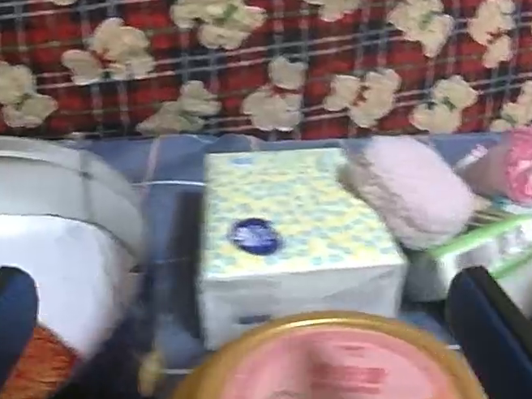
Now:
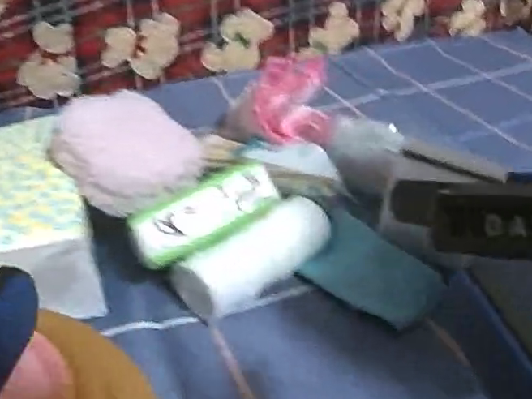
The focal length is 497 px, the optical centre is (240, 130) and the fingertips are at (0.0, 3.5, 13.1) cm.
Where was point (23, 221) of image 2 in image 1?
[346, 243]
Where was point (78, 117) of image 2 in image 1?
[388, 154]
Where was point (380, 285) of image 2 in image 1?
out of view
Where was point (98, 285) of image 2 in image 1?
[394, 310]
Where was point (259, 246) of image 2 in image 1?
[523, 288]
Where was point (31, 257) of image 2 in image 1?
[357, 277]
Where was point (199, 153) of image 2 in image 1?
[470, 203]
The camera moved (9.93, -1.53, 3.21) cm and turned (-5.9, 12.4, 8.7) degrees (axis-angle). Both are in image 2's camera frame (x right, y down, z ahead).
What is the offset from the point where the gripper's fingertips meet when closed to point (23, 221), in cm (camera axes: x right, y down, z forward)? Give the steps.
Match in image 1: (346, 243)
Lens distortion: too large to triangulate
Depth by eye ≈ 19.8 cm
Right of the camera ≈ -9.4 cm
Down from the camera ≈ 4.0 cm
Offset = (right, down, depth) - fingertips = (-9.4, 4.0, 19.8) - (0.0, 3.5, 13.1) = (-9.4, 0.5, 6.7) cm
If I closed now, would that point be between the fingertips? no
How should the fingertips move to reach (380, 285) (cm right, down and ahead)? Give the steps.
Match in image 1: out of view, so can't triangulate
Depth by eye ≈ 21.7 cm
Right of the camera ≈ 6.5 cm
Down from the camera ≈ 7.2 cm
Offset = (right, down, depth) - fingertips = (6.5, 7.2, 21.7) - (0.0, 3.5, 13.1) = (6.5, 3.7, 8.6) cm
If I closed now, would that point be between the fingertips? no
